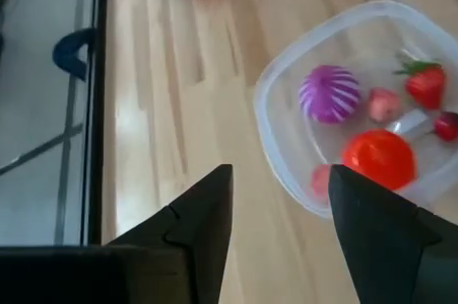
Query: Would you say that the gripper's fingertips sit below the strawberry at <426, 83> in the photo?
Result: Yes.
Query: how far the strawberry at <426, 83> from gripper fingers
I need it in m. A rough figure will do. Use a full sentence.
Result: Measured from the fingertips, the strawberry at <426, 83> is 0.21 metres away.
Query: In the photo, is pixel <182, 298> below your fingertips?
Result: Yes.
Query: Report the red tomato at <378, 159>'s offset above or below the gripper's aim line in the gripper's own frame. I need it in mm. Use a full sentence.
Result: The TCP, moving up or down in the gripper's frame to center on the red tomato at <378, 159>, needs to go 54 millimetres down.
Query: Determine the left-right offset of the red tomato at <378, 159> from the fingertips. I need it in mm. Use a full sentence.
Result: In the left-right direction, the red tomato at <378, 159> is displaced from the claw by 81 millimetres right.
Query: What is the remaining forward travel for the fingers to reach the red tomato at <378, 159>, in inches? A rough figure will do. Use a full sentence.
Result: The remaining forward travel before the fingers are even with the red tomato at <378, 159> is 5 inches.
